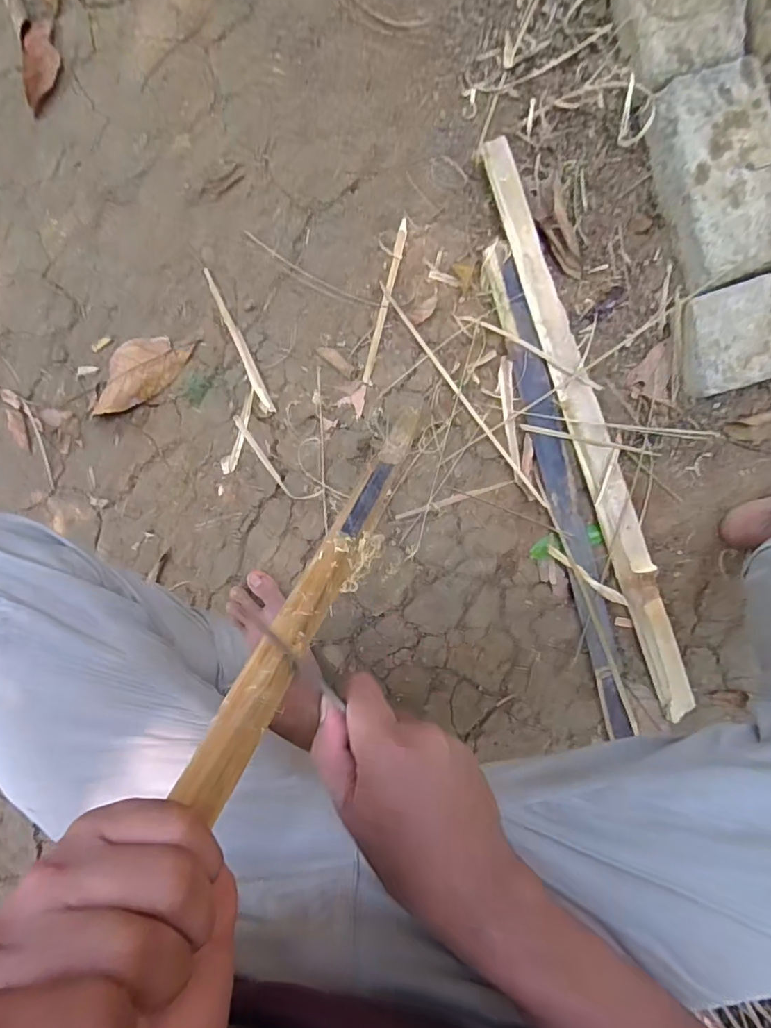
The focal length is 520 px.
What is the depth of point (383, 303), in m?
0.649
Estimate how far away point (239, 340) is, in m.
0.673
